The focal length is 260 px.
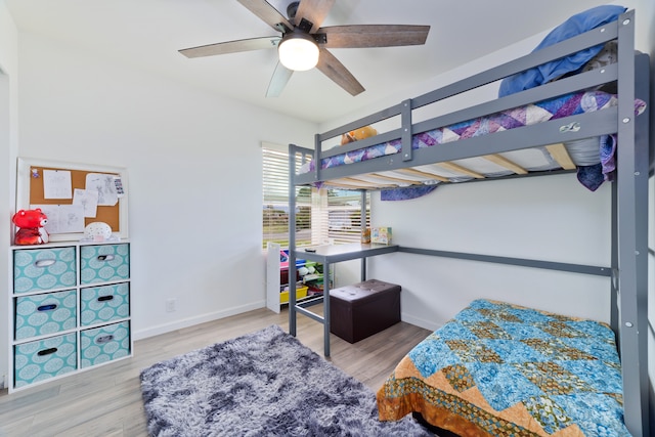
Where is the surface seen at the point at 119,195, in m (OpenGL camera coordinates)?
(-1.84, 0.20, -2.28)

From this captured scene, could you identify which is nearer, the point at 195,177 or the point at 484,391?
the point at 484,391

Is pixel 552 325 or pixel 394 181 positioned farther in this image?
pixel 394 181

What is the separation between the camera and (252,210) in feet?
10.3

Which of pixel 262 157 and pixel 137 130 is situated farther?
pixel 262 157

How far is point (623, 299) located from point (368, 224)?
2477mm

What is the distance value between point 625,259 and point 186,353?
2703 mm

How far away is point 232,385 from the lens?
5.76ft

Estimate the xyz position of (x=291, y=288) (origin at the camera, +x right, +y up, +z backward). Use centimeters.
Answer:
(-35, -68, -251)

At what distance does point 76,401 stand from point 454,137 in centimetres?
273

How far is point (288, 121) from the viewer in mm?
3463

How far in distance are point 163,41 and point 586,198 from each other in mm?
3305

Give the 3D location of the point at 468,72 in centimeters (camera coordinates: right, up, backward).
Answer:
(127, 132, -233)

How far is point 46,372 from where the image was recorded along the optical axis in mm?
1809

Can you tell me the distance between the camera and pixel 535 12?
174 centimetres

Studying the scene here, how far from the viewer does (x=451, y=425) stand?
46.9 inches

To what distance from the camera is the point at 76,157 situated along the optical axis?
83.9 inches

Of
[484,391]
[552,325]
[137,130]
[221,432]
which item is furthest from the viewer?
[137,130]

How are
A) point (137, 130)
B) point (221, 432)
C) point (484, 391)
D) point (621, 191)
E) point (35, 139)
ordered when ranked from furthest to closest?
point (137, 130) > point (35, 139) > point (221, 432) > point (484, 391) > point (621, 191)

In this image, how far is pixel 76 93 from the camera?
7.01ft

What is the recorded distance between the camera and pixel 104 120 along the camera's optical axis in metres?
2.25

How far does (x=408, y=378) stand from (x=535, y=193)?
1.70 m

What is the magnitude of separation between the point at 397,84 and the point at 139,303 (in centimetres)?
332
